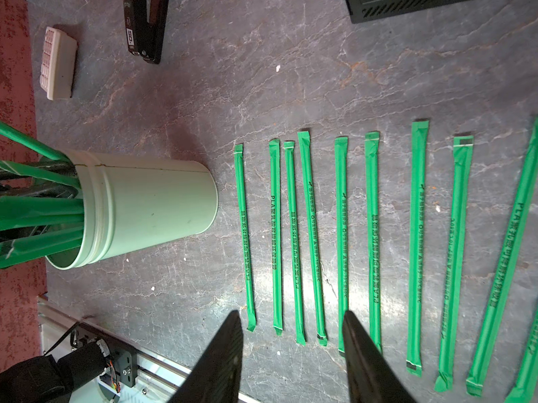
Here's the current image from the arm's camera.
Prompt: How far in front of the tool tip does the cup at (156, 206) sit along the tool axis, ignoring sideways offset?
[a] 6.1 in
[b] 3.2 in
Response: a

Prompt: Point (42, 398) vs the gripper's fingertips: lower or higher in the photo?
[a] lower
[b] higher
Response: a

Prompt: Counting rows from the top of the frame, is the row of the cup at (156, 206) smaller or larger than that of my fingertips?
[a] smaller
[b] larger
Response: a

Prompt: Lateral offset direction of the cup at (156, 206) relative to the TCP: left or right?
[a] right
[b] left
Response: b

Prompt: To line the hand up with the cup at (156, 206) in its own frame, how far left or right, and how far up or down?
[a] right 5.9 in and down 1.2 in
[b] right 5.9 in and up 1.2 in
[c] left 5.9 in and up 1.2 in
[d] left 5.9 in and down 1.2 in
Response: d

